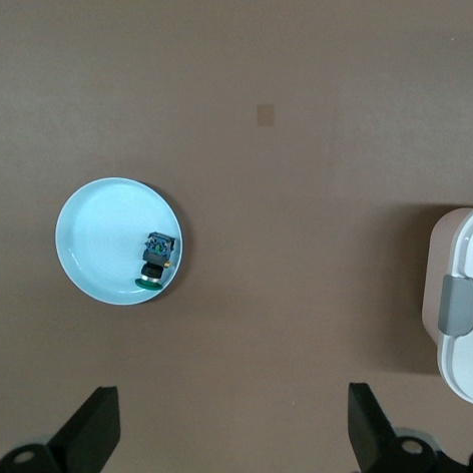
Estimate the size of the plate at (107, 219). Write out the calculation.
Real span ≈ 18.4 cm
Edges: (118, 177), (118, 304)
Span in pixels = 304 − 177 = 127 px
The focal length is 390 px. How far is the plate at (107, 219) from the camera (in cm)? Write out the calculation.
Depth = focal length × real span ÷ span in pixels = 390 × 18.4 ÷ 127 = 56.5 cm
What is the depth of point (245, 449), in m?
0.62
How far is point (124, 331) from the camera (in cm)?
59.5
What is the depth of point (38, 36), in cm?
52.6
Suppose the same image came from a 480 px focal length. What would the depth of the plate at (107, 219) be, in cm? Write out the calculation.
Depth = focal length × real span ÷ span in pixels = 480 × 18.4 ÷ 127 = 69.5 cm
